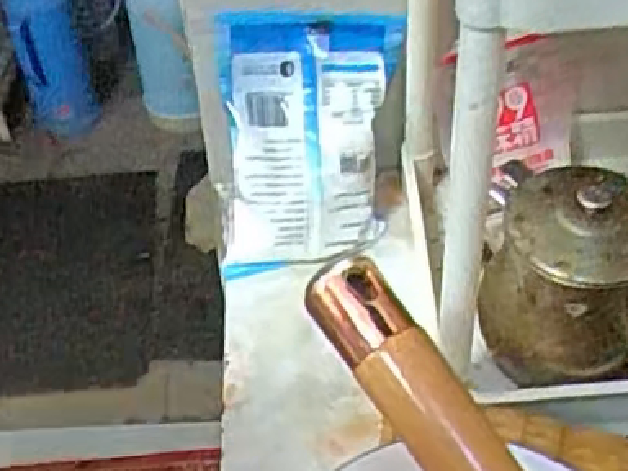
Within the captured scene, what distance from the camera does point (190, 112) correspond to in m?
1.881

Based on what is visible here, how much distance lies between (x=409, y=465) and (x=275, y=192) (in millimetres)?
207

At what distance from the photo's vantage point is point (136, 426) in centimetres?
143.0

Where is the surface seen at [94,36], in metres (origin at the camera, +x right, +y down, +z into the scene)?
(-0.417, -0.376, 1.843)

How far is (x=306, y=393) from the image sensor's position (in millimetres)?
569

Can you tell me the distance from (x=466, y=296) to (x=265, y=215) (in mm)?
181

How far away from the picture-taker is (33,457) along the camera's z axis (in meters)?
1.415

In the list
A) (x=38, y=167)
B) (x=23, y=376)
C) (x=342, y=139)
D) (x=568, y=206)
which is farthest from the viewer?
(x=38, y=167)

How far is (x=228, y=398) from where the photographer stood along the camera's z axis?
57.3 centimetres

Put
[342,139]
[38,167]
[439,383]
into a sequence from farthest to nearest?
1. [38,167]
2. [342,139]
3. [439,383]

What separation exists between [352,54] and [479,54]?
0.251 meters

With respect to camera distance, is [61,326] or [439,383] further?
[61,326]

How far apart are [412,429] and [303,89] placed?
12.50 inches

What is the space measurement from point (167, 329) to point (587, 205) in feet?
4.398

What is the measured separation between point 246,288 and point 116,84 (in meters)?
1.361

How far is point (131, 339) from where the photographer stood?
1.773 meters

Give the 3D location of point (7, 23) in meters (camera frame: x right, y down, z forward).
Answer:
(-0.536, -0.370, 1.695)

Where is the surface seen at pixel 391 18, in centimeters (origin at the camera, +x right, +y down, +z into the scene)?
(4.8, -13.6, 61.7)

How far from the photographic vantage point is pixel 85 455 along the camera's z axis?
1.413m

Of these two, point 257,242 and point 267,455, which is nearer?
point 267,455

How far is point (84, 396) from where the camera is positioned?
1.468 metres

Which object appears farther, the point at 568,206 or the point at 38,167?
the point at 38,167

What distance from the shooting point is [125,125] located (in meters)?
1.909
